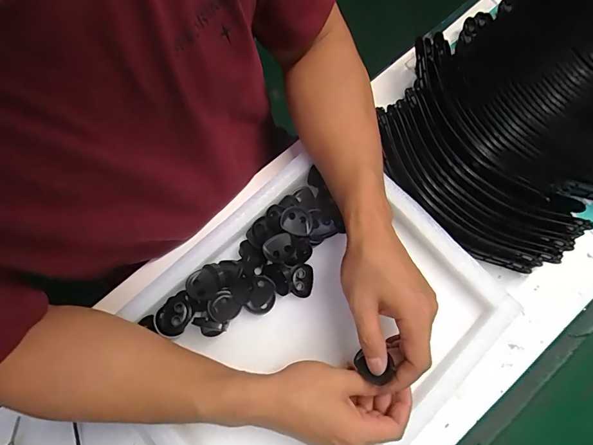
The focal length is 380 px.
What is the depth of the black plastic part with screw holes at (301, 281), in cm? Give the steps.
Opposite edges: (304, 263), (302, 298)
Physical size: about 3.8 cm
Size in pixels = sqrt((304 - 302)^2 + (298 - 263)^2) = 35 px
Distance = focal length * physical size / size in pixels = 380 * 3.8 / 35 = 41.3 cm
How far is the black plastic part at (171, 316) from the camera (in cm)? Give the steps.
Opposite edges: (189, 299), (159, 332)
Physical size: about 4.7 cm
Size in pixels = sqrt((189 - 159)^2 + (332 - 299)^2) = 45 px
Distance = focal length * physical size / size in pixels = 380 * 4.7 / 45 = 39.7 cm
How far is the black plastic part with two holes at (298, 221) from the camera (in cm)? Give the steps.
Opposite edges: (279, 221), (312, 221)
Physical size: about 3.5 cm
Size in pixels = 312 - 279 = 33 px
Distance = focal length * physical size / size in pixels = 380 * 3.5 / 33 = 40.3 cm
